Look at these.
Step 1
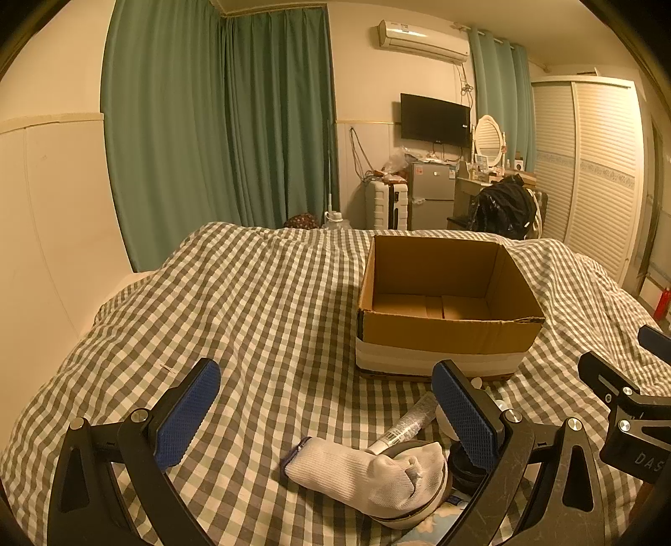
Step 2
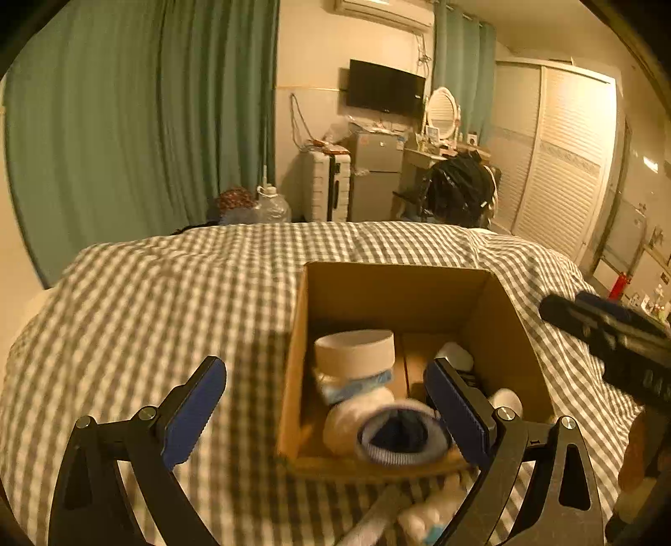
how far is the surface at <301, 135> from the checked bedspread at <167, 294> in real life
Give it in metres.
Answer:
1.963 m
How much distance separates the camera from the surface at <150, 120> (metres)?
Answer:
1.227 m
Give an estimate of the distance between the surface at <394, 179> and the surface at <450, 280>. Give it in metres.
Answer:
1.819 m
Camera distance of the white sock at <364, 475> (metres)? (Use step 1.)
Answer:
0.143 m
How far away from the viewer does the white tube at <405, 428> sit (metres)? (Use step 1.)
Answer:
0.227 m
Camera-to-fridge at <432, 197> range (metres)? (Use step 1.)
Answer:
1.844 m
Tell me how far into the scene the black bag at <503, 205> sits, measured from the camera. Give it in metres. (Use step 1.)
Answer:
1.139 m
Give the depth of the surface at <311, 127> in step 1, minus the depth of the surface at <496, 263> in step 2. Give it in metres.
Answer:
1.586 m
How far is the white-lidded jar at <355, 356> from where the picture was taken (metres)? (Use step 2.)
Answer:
0.220 m
